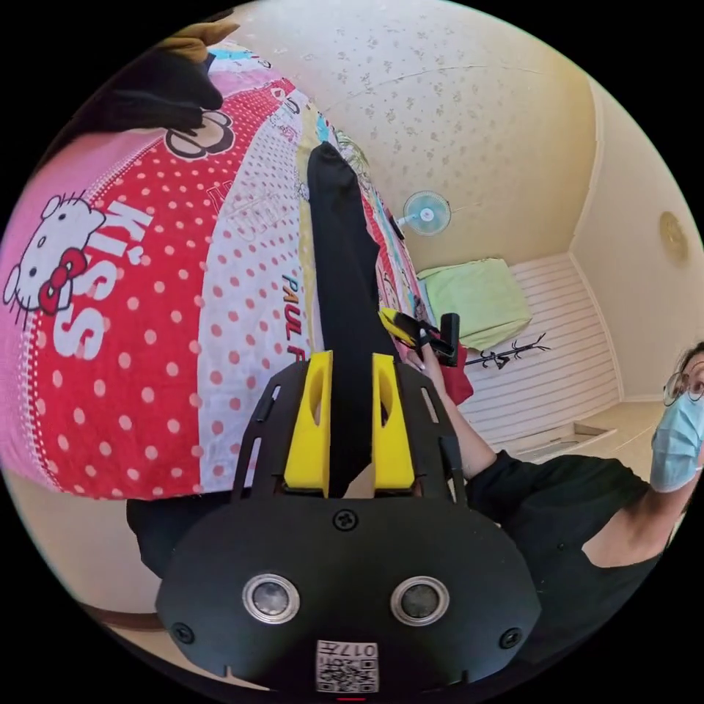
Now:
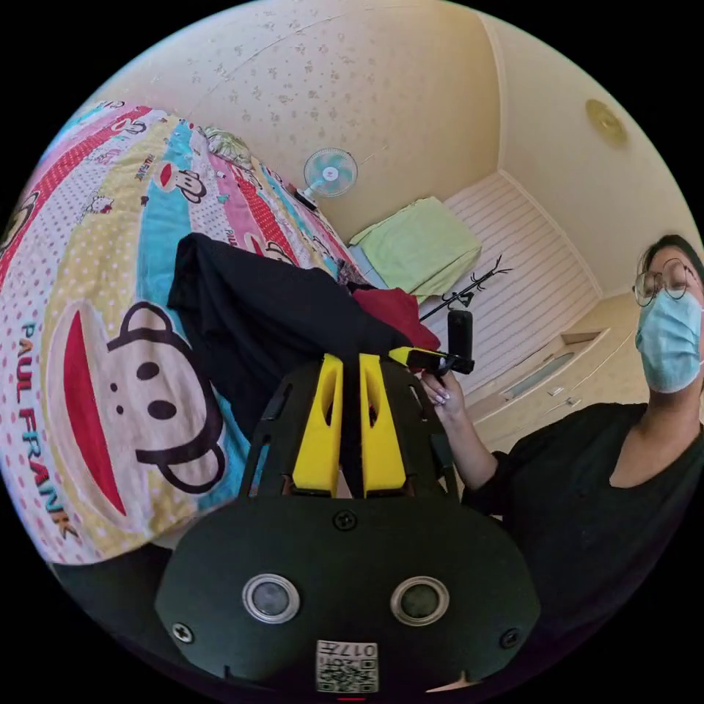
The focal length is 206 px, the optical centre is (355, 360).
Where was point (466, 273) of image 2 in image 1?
[509, 338]
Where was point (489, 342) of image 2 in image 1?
[507, 407]
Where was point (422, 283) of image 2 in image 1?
[468, 334]
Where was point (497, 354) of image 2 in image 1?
[510, 421]
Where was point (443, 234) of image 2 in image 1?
[500, 297]
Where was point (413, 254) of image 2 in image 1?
[469, 305]
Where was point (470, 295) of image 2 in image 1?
[506, 359]
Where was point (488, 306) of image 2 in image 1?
[517, 375]
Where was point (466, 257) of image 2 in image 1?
[514, 324]
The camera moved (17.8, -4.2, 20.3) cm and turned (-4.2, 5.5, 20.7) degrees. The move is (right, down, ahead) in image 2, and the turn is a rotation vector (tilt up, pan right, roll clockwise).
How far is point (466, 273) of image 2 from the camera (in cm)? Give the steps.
In image 1: (509, 338)
Lens distortion: too large to triangulate
Depth ≈ 223.8 cm
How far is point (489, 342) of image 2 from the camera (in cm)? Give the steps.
In image 1: (507, 407)
Lens distortion: too large to triangulate
Depth ≈ 233.0 cm
